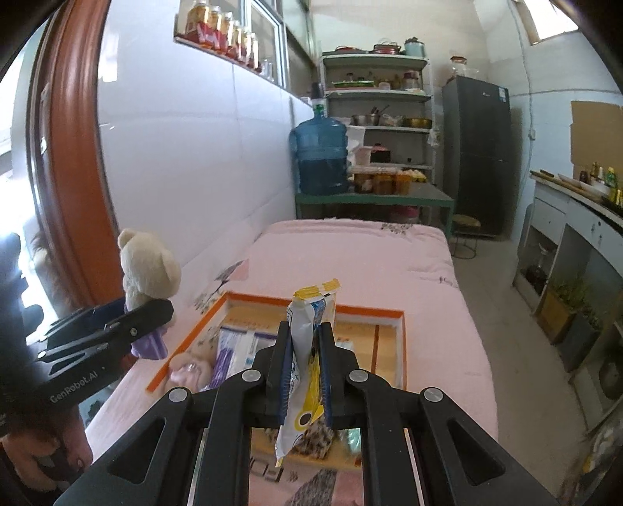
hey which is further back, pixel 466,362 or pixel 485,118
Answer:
pixel 485,118
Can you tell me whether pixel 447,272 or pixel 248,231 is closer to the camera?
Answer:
pixel 447,272
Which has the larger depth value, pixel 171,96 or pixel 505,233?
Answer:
pixel 505,233
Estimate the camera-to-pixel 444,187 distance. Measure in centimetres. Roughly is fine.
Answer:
197
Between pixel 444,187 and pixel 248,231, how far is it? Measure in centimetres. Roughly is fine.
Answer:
207
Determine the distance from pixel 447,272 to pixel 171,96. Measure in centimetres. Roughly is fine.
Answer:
69
